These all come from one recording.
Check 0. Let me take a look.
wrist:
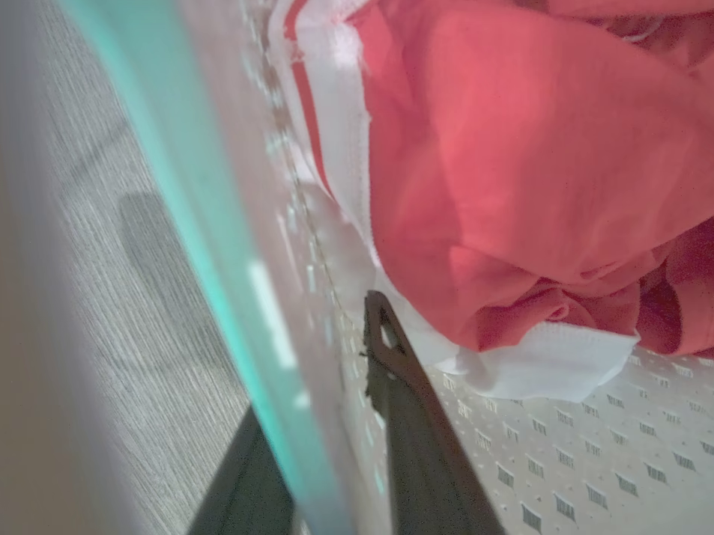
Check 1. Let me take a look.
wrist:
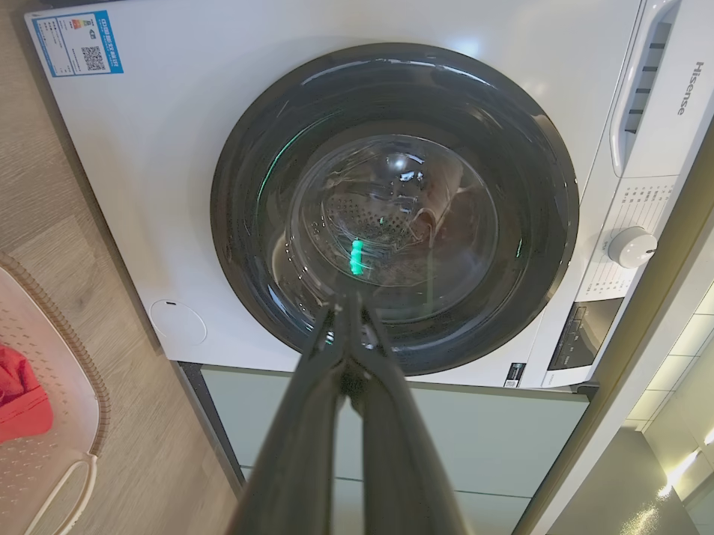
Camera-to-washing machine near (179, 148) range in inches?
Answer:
19.1
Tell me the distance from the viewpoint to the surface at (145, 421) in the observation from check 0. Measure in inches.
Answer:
9.5
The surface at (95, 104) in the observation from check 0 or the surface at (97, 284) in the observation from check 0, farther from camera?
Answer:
surface at (97, 284) in the observation from check 0
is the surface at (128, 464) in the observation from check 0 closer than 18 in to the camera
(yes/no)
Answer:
yes
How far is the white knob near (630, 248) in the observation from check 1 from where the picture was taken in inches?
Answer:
18.2
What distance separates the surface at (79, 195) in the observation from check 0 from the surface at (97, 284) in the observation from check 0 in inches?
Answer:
2.1
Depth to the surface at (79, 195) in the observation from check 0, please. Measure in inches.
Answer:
7.7
